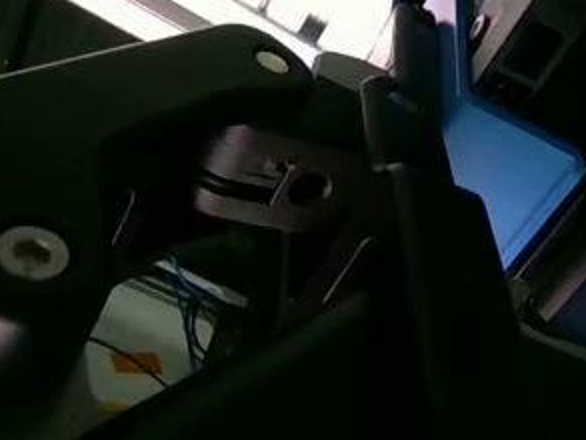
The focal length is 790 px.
1. Need the farther of pixel (211,377) and pixel (421,87) from the camera. Answer in a sentence.
The more distant is pixel (421,87).
2. Estimate the camera's range to pixel (15,263). Answer in a sentence.
The depth is 2.9 inches.
3. Range to pixel (71,431)? Answer in a sentence.
It's roughly 2.9 inches from the lens.
4. Quick one: pixel (459,17) nearer the lens than pixel (95,229)? Reply YES or NO.
NO
5. What's the depth to pixel (335,211)? Tell me briefly.
Somewhere near 4.4 inches.
